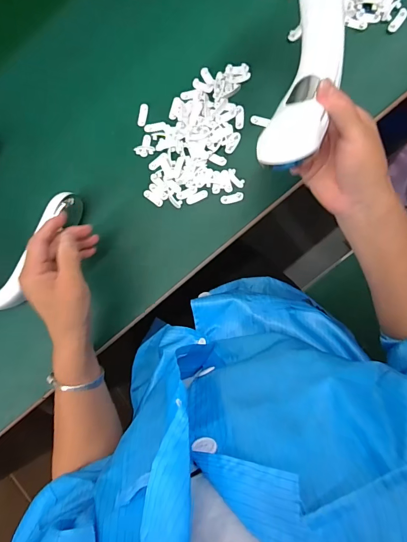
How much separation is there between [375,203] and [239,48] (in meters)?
0.27

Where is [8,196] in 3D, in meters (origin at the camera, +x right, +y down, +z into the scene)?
(-0.267, -0.101, 0.490)

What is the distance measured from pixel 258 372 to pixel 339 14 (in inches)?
13.96

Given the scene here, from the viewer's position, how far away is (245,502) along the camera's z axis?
0.729 feet

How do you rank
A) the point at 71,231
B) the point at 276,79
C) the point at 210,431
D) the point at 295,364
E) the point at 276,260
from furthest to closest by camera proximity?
the point at 276,260, the point at 276,79, the point at 71,231, the point at 295,364, the point at 210,431

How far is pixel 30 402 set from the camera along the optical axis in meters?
0.49

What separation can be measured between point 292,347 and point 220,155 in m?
0.25

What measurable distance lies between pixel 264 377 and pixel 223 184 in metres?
0.24

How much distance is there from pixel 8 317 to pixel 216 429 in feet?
1.14

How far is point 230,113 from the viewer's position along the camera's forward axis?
1.461 feet

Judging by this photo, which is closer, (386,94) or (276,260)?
(386,94)

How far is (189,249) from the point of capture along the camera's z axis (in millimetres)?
457

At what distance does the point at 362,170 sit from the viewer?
31.6 centimetres

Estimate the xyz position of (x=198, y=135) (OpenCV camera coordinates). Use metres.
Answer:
(-0.006, -0.169, 0.446)

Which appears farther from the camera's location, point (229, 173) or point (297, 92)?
point (229, 173)

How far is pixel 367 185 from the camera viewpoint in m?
0.32

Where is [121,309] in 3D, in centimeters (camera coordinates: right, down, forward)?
(-11.0, 5.2, 48.0)

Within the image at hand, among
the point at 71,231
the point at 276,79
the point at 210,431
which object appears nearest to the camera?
the point at 210,431

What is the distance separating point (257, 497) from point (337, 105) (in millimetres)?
302

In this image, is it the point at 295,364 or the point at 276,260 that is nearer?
the point at 295,364

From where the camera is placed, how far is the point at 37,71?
47.5cm

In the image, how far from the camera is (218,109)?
0.45 metres

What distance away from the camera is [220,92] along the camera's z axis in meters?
0.45
